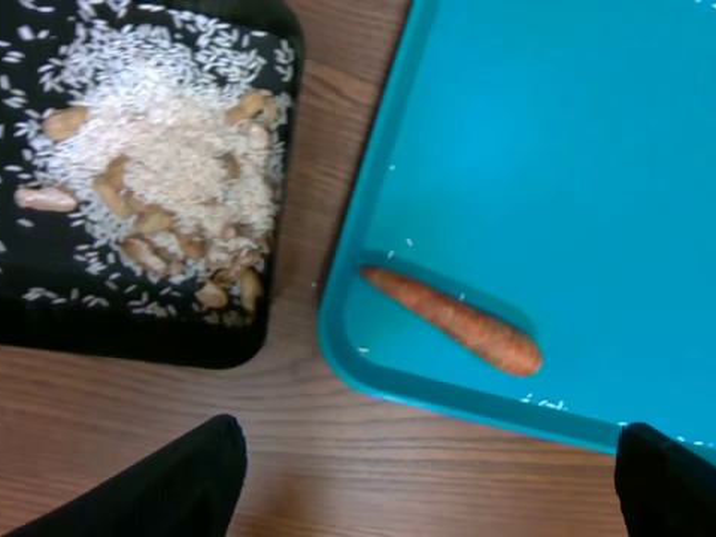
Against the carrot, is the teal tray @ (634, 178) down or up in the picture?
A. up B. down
A. up
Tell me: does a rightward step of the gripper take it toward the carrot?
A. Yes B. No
A. Yes
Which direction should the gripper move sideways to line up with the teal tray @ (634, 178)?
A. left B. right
B. right
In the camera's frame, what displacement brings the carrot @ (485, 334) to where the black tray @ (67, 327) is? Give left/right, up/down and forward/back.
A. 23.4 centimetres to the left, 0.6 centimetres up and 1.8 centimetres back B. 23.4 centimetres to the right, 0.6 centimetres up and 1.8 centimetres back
A. 23.4 centimetres to the left, 0.6 centimetres up and 1.8 centimetres back
